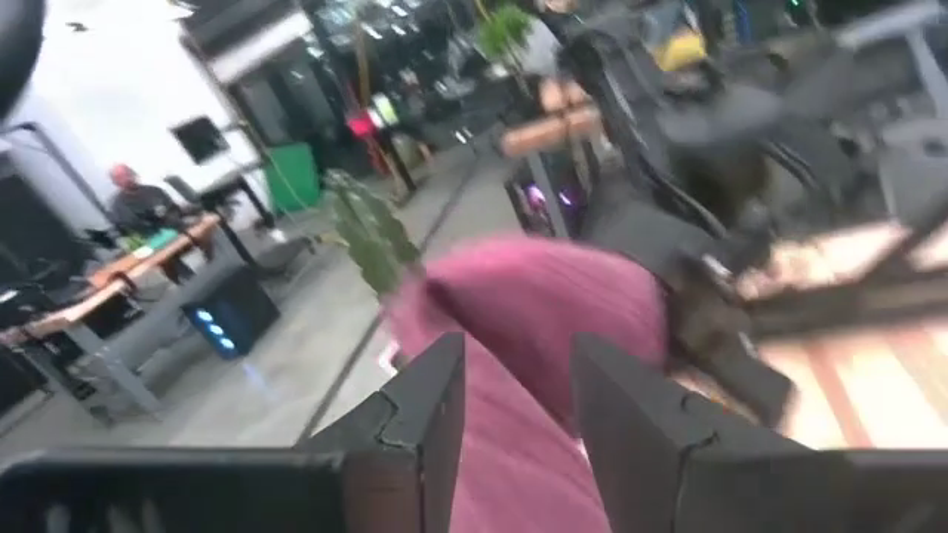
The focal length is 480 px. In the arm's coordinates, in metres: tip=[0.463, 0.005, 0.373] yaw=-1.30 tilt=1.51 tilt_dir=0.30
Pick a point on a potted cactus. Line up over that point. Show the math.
Potted cactus: at (382, 252)
Going straight down, the gripper lands: below the picture
Offset right in the picture ≈ -0.151 m
Offset up in the picture ≈ 0.372 m
Picture right, in the arm's axes = (cos(yaw), sin(yaw)) = (cos(-1.30), sin(-1.30)) = (0.267, -0.964)
Picture up, in the arm's axes = (-sin(yaw), cos(yaw)) = (0.964, 0.267)
Move = offset right × picture right + offset up × picture up = -0.151 × (0.267, -0.964) + 0.372 × (0.964, 0.267) = (0.318, 0.245) m
New position = tip + move = (0.463, 0.005) + (0.318, 0.245) = (0.781, 0.250) m
Length of the move = √(0.318² + 0.245²) = 0.401 m
Lined up before moving (within 0.02 m)? 0.401 ≥ 0.02, so no
